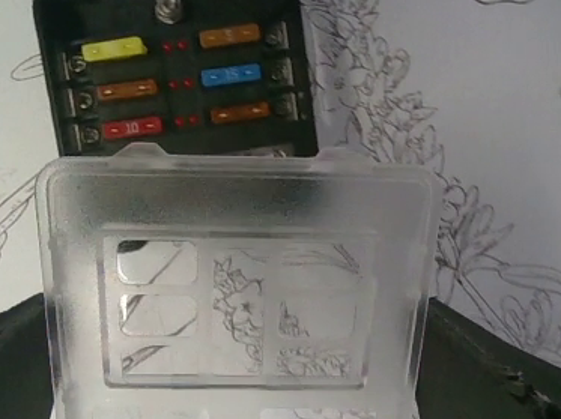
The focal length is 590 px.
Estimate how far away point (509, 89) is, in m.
0.231
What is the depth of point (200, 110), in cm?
19.3
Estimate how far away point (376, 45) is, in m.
0.226
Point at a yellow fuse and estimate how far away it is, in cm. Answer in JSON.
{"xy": [125, 47], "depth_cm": 18.7}
